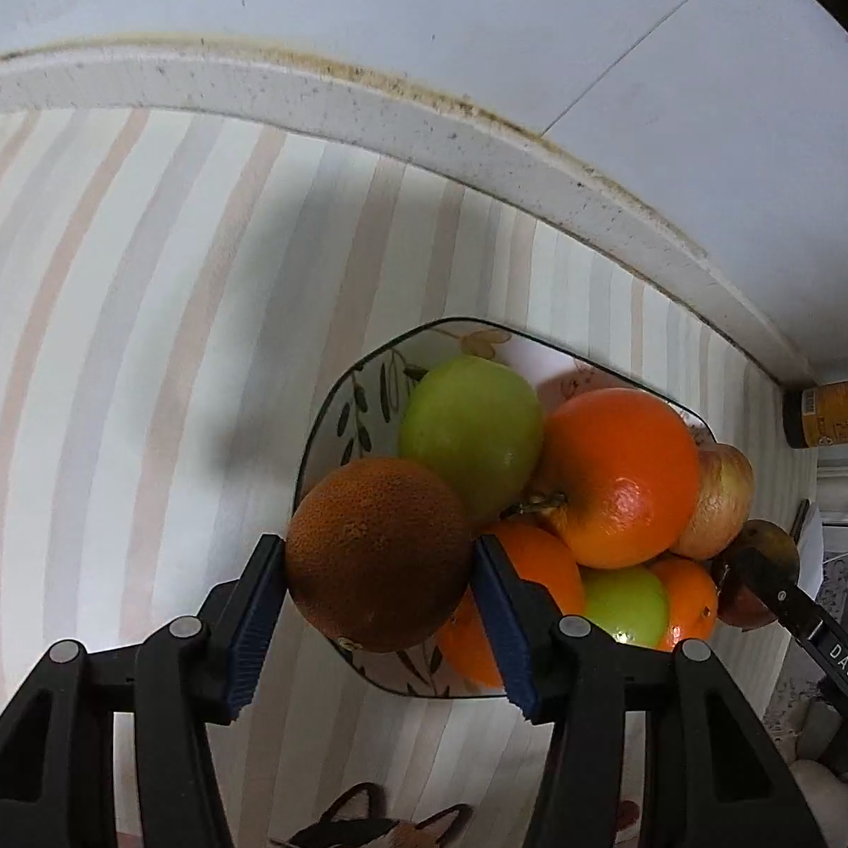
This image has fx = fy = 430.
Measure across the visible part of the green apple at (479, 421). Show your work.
Real span ≈ 4.8 cm
Endpoints: (427, 372), (533, 471)
Apparent span = √((533 - 427)² + (471 - 372)²) = 145 px
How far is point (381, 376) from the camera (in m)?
0.155
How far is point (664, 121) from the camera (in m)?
0.123
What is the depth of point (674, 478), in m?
0.127
